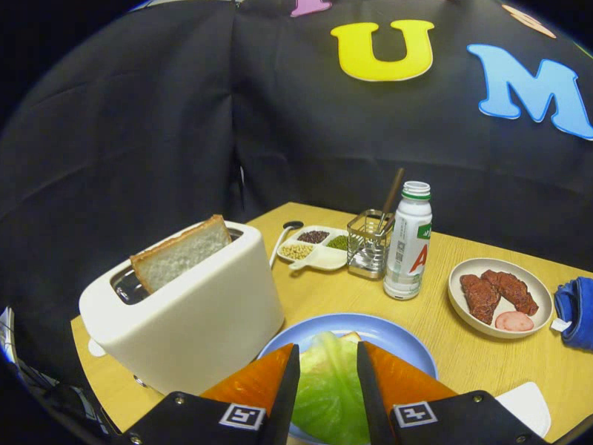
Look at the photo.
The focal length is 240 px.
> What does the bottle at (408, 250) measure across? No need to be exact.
5 cm
